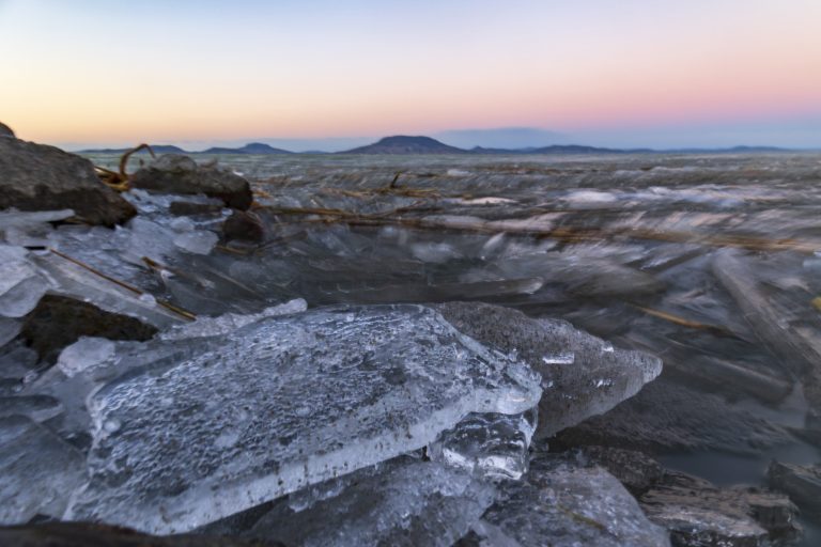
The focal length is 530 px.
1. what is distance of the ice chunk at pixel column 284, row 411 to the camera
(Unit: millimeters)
469 mm
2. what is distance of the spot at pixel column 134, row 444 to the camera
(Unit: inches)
17.0 in
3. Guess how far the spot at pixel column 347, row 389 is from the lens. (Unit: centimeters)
50.1 cm
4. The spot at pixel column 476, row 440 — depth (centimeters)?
50.6 cm
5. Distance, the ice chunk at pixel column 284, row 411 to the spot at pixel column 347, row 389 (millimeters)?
63 mm
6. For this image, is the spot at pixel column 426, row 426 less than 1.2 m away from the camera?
Yes
